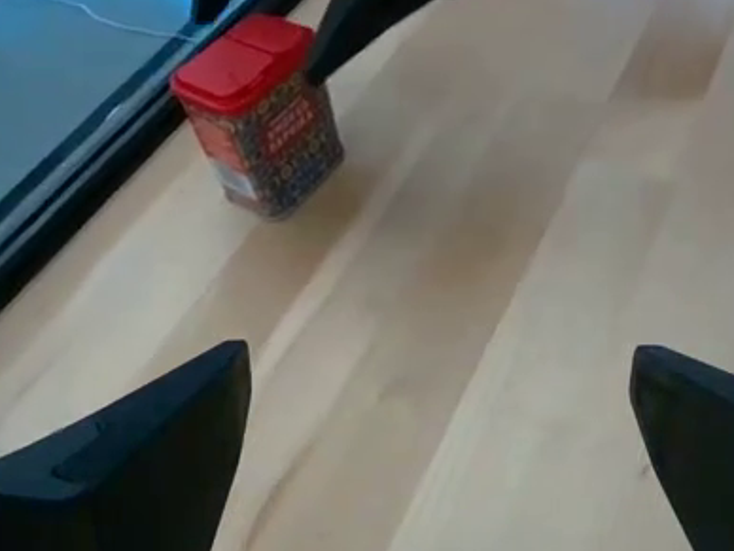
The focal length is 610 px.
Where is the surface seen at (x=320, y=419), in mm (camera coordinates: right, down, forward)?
(-20, 62, 266)

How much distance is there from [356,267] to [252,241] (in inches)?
2.42

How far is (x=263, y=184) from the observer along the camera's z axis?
31.3 centimetres

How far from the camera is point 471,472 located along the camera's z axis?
243mm

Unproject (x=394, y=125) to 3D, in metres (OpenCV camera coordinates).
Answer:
(0.016, -0.089, 0.364)

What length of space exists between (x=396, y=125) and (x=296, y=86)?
3.28 inches

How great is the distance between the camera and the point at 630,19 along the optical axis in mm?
387

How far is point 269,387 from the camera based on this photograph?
0.278 meters

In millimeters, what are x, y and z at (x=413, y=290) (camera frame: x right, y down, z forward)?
(22, 7, 295)

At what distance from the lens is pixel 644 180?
1.023ft

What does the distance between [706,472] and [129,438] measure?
7.6cm

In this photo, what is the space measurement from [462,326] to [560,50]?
0.208 meters

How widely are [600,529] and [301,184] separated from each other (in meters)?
0.217

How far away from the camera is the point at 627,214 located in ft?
0.990

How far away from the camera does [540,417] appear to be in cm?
25.1

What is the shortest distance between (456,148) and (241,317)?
152 mm

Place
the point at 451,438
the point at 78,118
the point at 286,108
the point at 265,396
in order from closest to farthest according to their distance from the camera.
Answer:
the point at 451,438
the point at 265,396
the point at 286,108
the point at 78,118

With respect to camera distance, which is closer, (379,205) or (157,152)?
(379,205)

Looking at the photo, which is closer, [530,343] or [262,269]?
[530,343]

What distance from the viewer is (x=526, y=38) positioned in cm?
39.2

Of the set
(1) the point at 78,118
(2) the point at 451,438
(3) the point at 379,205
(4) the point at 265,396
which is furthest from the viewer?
(1) the point at 78,118

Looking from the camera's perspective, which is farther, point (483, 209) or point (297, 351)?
point (483, 209)

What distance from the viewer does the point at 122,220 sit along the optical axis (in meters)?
0.353
